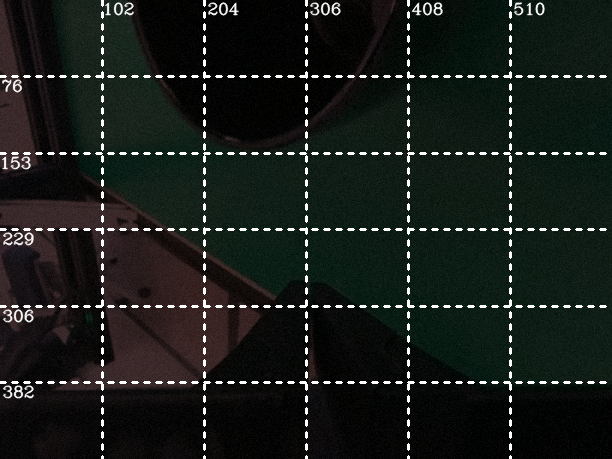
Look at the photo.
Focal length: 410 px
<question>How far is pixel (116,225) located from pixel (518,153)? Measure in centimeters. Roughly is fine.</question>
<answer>Approx. 34 cm</answer>
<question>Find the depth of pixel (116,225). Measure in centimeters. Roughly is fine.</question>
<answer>Approx. 38 cm</answer>
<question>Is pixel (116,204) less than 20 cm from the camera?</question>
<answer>No</answer>
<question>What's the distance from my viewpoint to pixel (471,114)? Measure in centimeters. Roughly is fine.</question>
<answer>Approx. 17 cm</answer>
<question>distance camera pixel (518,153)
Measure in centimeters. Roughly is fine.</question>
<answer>Approx. 16 cm</answer>
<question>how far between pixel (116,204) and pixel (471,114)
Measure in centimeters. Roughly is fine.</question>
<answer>Approx. 34 cm</answer>
